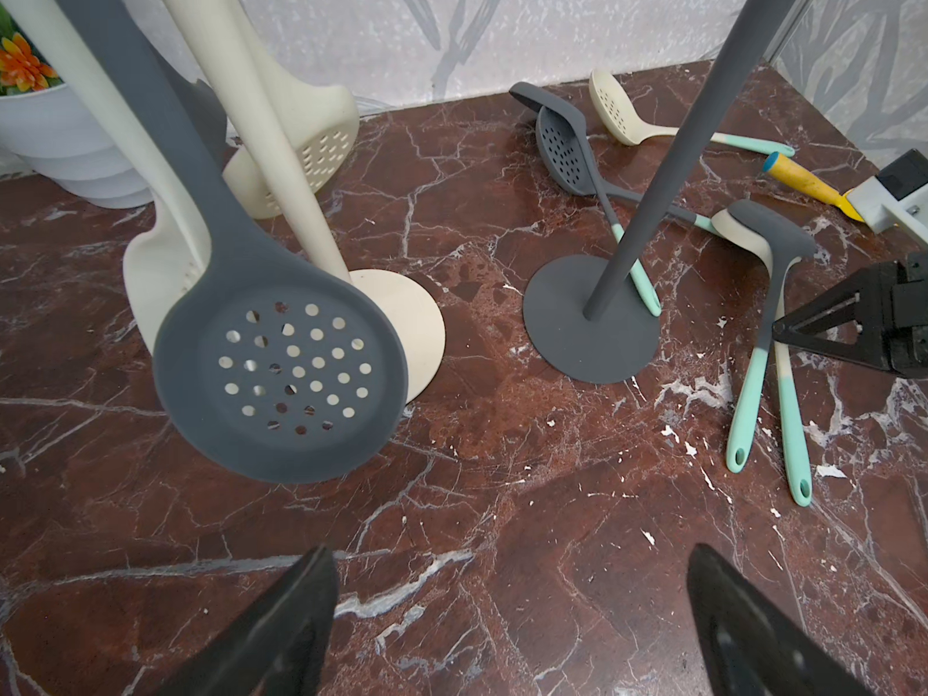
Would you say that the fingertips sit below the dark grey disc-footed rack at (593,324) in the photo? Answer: Yes.
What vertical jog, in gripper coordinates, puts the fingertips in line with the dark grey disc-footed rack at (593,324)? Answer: Down by 0.069 metres.
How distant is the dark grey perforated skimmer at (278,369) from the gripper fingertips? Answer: Roughly 0.147 metres.
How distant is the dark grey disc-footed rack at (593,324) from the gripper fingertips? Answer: Roughly 0.310 metres.
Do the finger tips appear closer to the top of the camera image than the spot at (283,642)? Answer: Yes.
